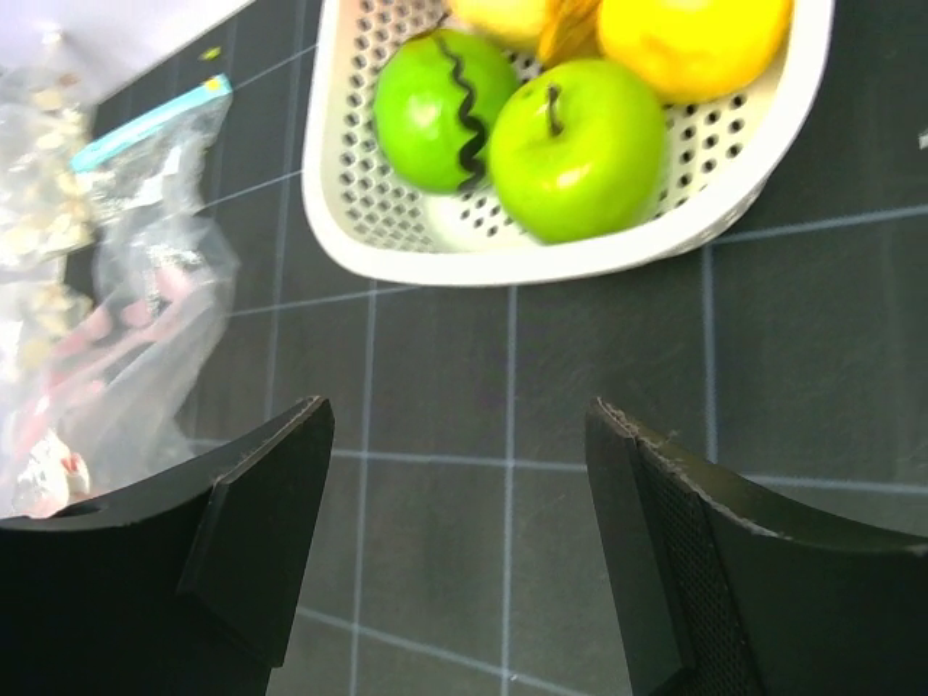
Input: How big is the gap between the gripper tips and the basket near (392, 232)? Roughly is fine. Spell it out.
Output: Eight inches.
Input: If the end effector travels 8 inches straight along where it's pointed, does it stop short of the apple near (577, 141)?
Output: No.
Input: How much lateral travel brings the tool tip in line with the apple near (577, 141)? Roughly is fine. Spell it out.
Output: Right: two inches.
